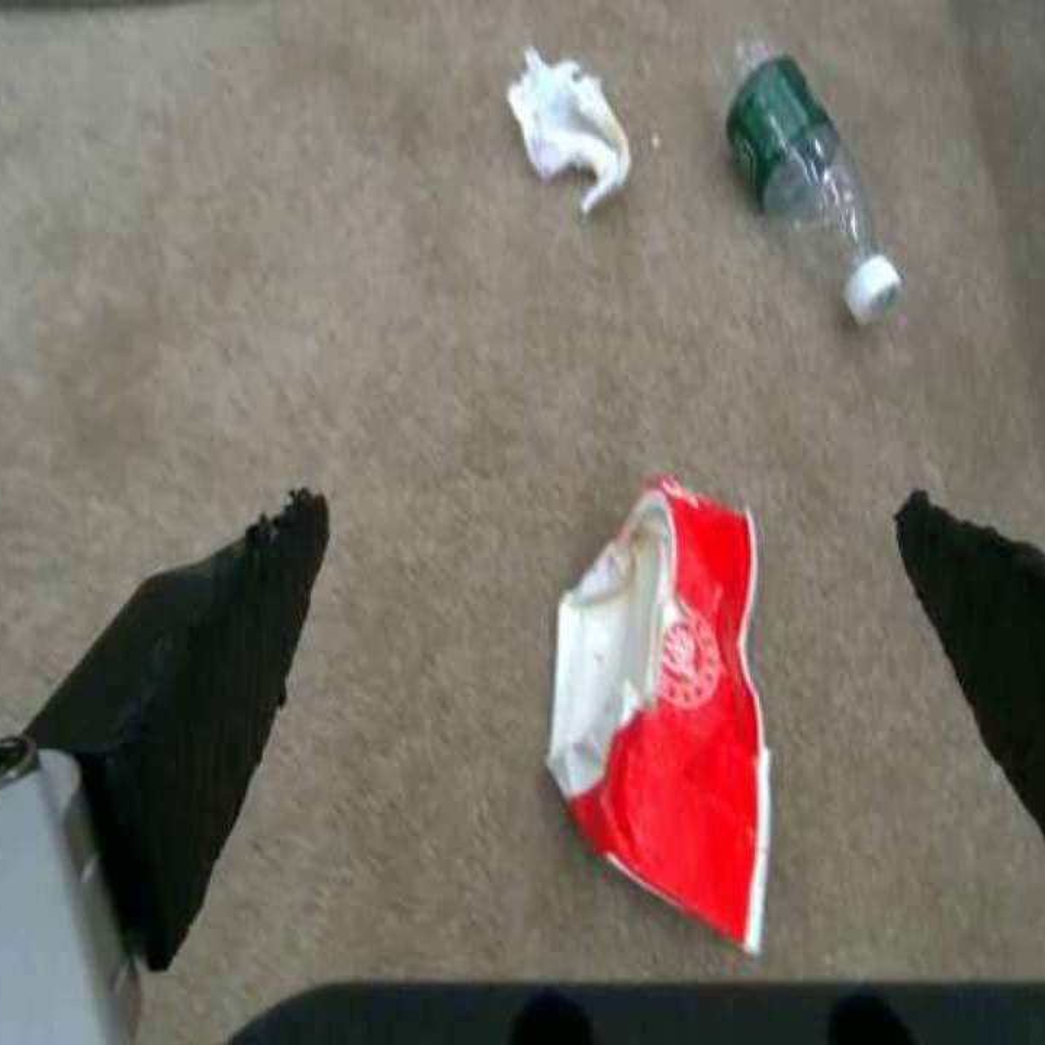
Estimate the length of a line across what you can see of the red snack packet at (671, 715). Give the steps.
Actual span ~ 9.4 cm
Endpoints: (553, 715), (759, 715)
Apparent span = 759 - 553 = 206 px
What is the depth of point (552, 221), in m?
0.454
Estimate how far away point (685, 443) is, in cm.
40.5
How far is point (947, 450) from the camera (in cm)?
45.0
